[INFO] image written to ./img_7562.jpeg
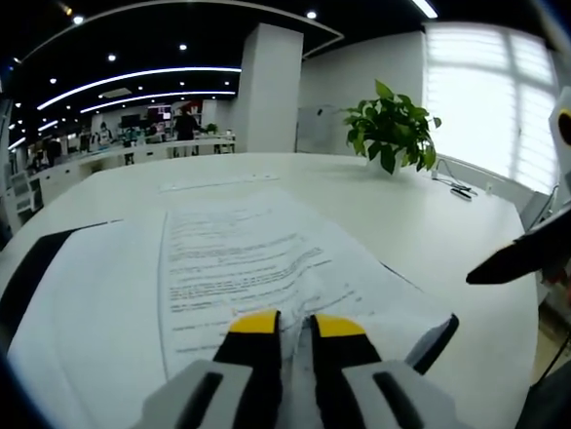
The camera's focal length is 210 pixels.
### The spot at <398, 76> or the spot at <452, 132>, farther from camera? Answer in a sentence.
Checking the spot at <398, 76> against the spot at <452, 132>, the farther from the camera turns out to be the spot at <398, 76>.

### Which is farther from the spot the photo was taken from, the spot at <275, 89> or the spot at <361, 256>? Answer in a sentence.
Of the spot at <275, 89> and the spot at <361, 256>, the one farther from the camera is the spot at <275, 89>.

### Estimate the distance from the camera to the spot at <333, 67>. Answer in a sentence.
The depth of the spot at <333, 67> is 281cm.

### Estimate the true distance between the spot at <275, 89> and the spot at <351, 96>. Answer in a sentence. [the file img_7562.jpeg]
In the real scene, the spot at <275, 89> and the spot at <351, 96> are separated by 114cm, point to point.

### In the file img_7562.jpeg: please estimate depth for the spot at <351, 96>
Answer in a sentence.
Relative to the camera, the spot at <351, 96> sits at a depth of 262cm.

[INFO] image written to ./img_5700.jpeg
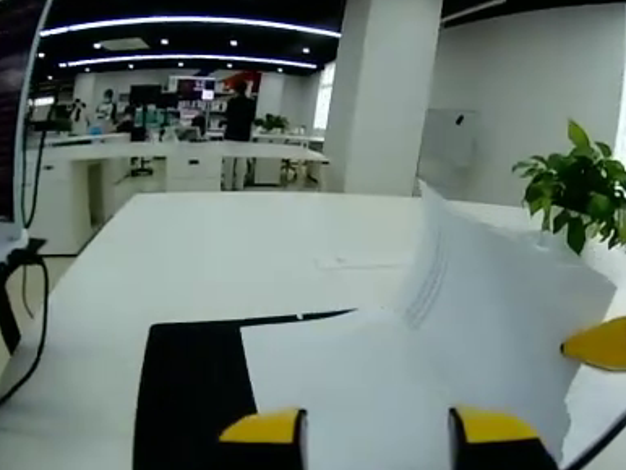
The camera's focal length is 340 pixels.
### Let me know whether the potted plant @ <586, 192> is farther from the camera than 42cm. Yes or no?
yes

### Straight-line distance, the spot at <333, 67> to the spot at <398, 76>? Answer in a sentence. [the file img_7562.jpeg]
The 3D distance between the spot at <333, 67> and the spot at <398, 76> comes to 134cm.

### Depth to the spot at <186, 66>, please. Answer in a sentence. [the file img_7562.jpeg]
The z-distance from the camera to the spot at <186, 66> is 349cm.

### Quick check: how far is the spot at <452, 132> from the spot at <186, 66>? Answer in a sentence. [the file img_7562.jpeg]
A string stretched from the spot at <452, 132> to the spot at <186, 66> would measure 526cm.

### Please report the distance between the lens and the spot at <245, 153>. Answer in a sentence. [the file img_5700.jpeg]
From where the picture was taken, the spot at <245, 153> is about 243cm away.

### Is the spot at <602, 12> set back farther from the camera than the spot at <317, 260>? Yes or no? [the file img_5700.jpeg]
yes

